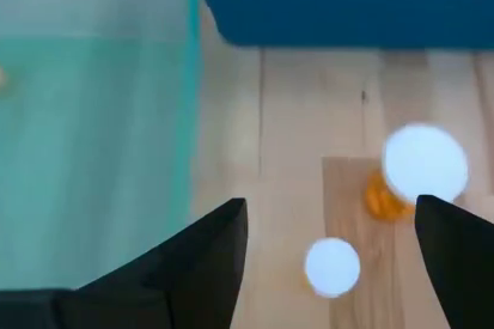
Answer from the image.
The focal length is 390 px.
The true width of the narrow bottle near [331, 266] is 2.6cm.
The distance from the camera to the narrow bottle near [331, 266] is 18.1cm.
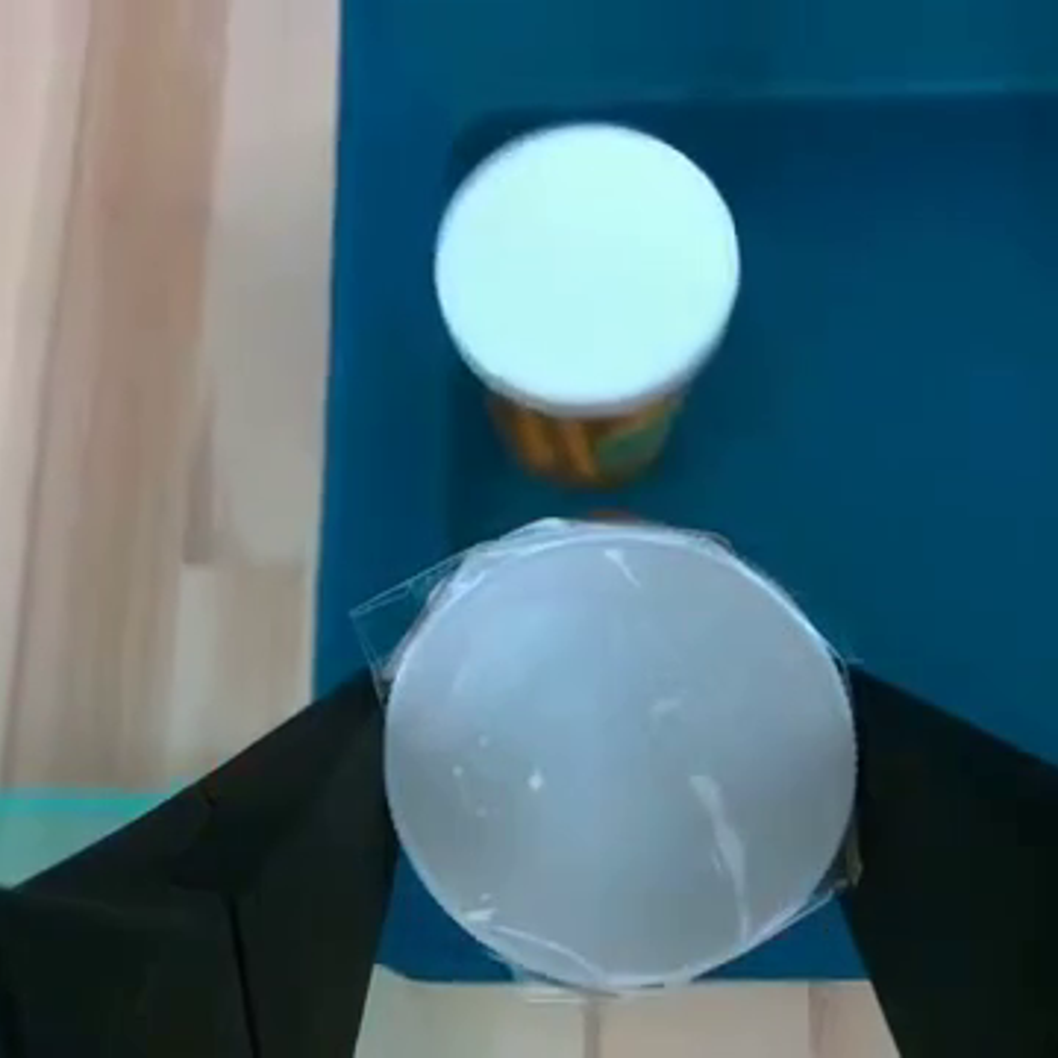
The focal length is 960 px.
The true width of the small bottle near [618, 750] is 4.5cm.
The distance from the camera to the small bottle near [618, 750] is 8.9cm.
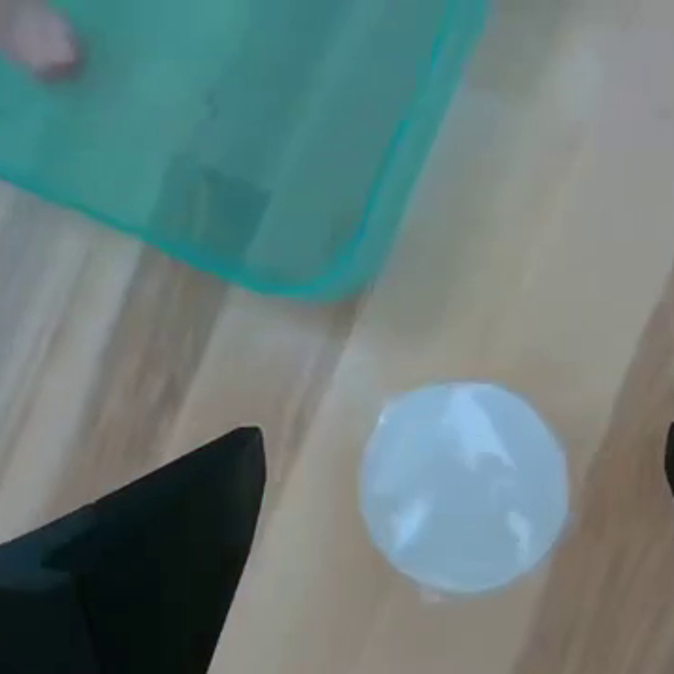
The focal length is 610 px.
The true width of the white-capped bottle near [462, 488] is 4.5cm.
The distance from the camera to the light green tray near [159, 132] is 21.5cm.
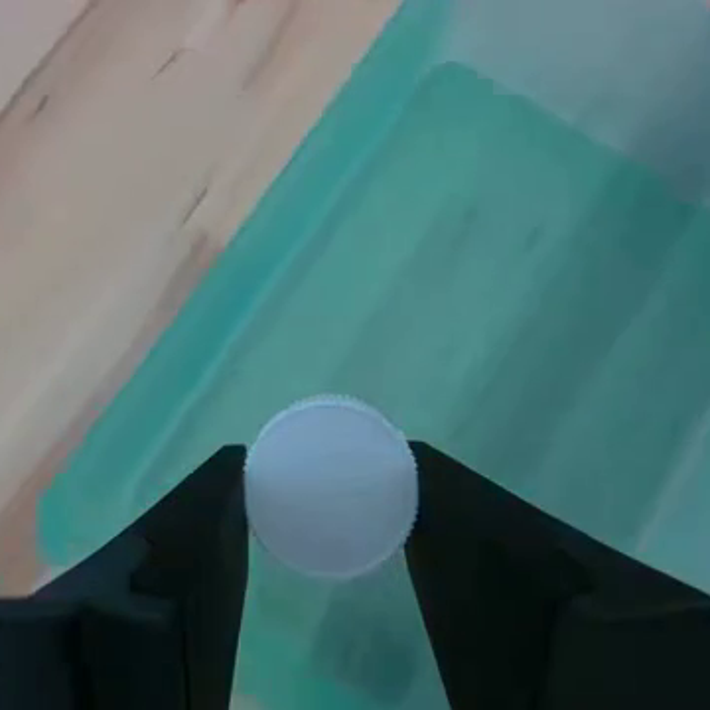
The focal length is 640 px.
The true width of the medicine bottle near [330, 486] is 2.4cm.
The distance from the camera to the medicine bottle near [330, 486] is 9.1cm.
